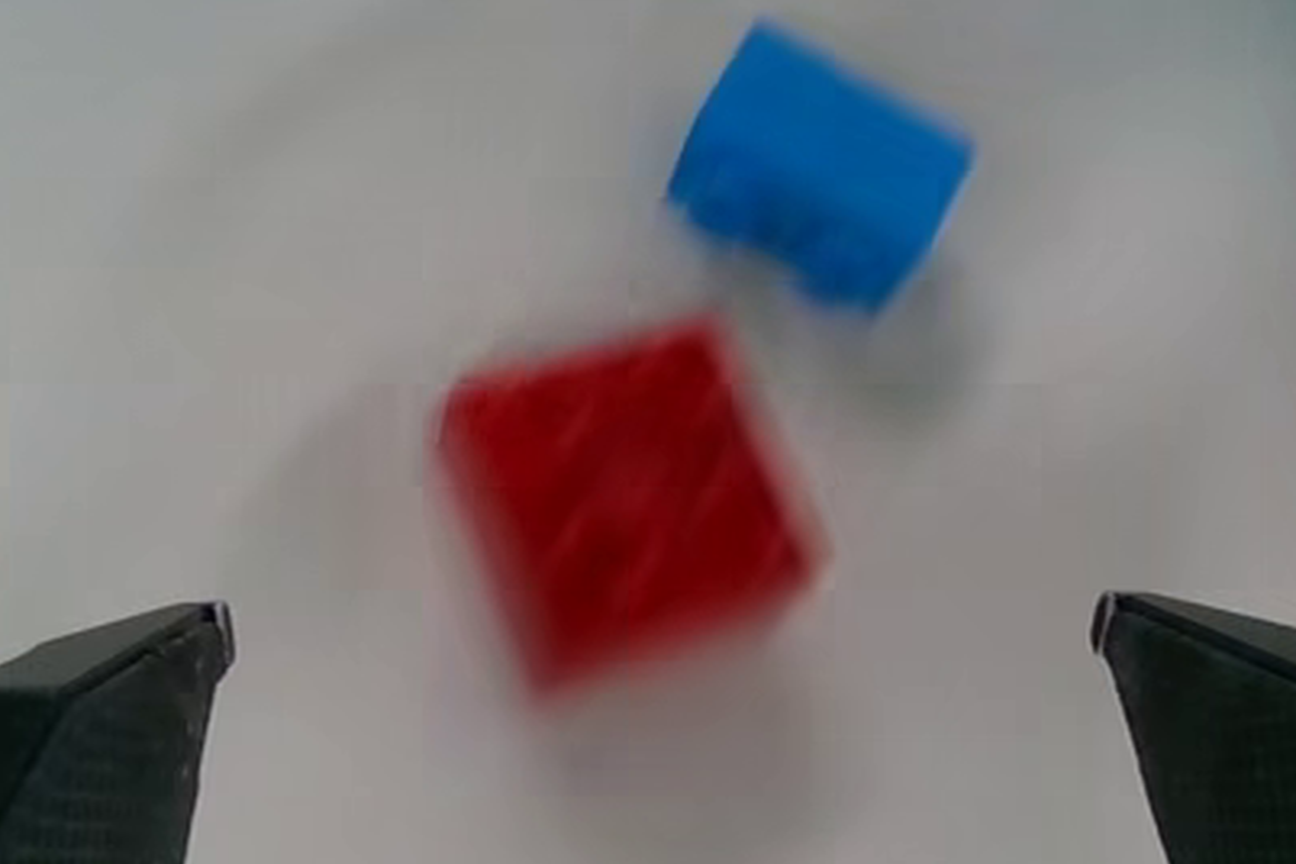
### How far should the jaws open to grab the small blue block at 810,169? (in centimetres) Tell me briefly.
The small blue block at 810,169 measures 3.2 cm across.

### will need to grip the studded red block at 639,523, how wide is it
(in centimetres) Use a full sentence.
A gripper closing on the studded red block at 639,523 needs an opening of about 3.3 cm.

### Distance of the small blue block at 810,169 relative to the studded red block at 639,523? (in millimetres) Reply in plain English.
Straight-line distance, the studded red block at 639,523 to the small blue block at 810,169: 52 mm.

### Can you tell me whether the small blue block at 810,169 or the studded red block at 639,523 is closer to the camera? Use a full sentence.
Of the two, the small blue block at 810,169 and the studded red block at 639,523, the one nearest the camera is the studded red block.

